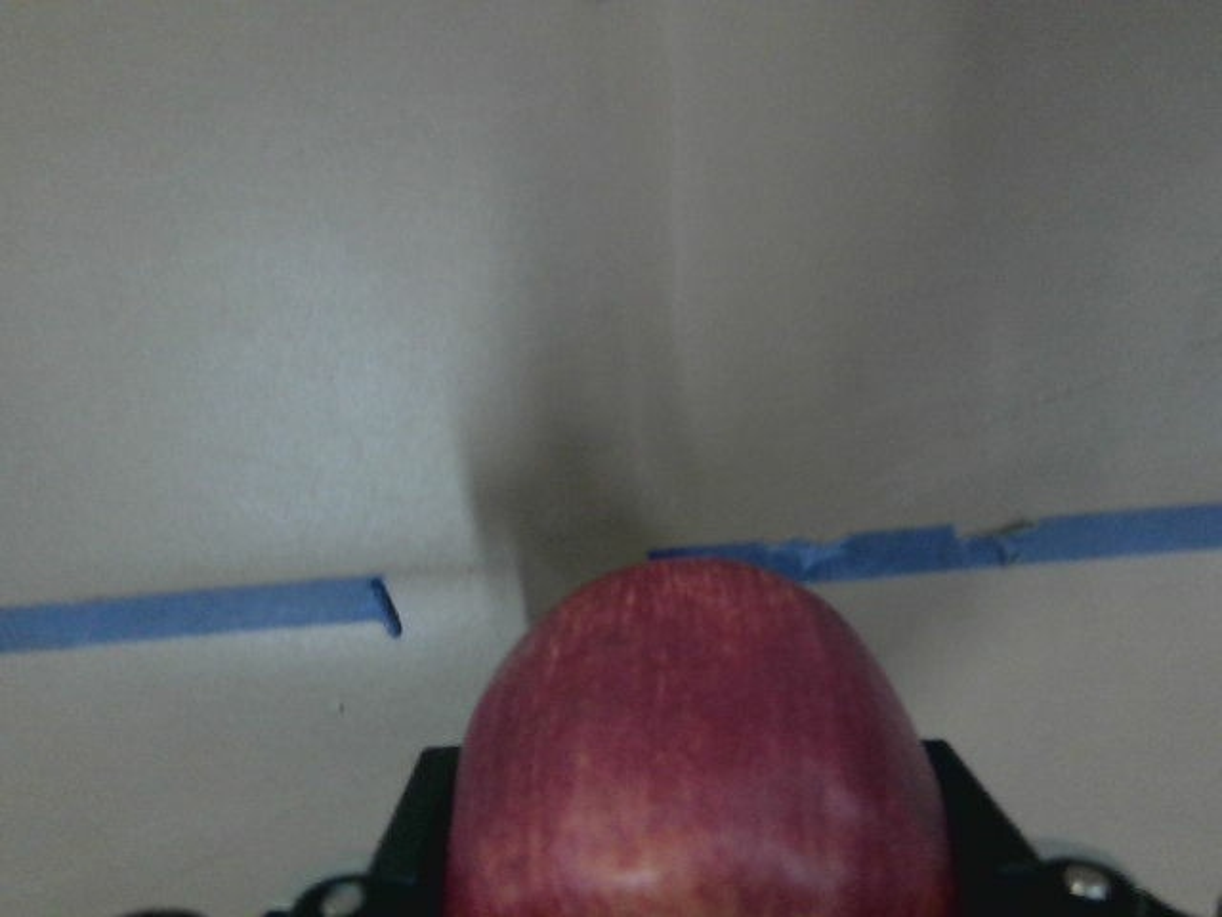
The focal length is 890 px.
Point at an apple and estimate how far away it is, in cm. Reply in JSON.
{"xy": [690, 746], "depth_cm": 12.8}
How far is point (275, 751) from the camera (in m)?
0.186
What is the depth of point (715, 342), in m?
0.156
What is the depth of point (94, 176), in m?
0.145
